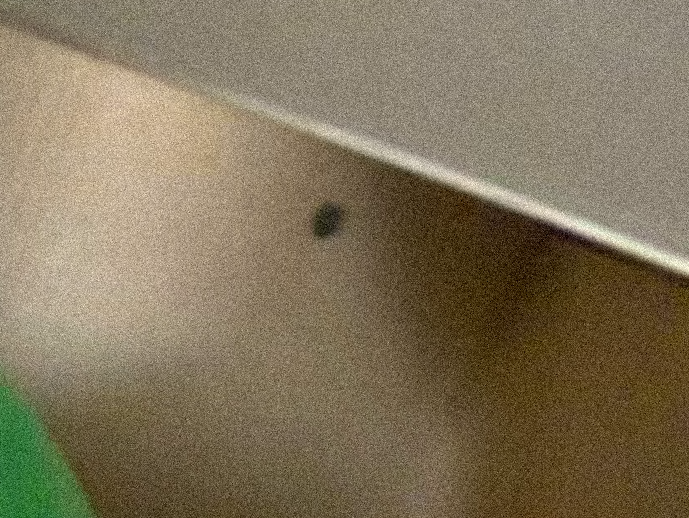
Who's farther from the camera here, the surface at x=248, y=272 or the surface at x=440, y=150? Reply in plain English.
The surface at x=248, y=272 is the more distant one.

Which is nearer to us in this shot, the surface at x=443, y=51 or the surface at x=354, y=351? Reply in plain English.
Going with the surface at x=443, y=51.

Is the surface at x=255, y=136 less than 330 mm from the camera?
Yes

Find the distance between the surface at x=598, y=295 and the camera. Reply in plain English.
The depth is 188 mm.

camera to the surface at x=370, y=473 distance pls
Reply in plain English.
Estimated at 217 mm.

